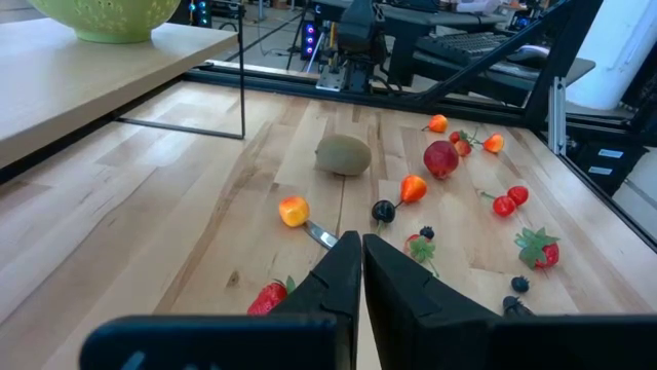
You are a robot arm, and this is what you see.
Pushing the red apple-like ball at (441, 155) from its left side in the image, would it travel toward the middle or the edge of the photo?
the edge
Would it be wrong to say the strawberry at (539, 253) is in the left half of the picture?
yes
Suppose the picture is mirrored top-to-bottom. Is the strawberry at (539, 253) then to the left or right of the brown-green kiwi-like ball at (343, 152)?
right
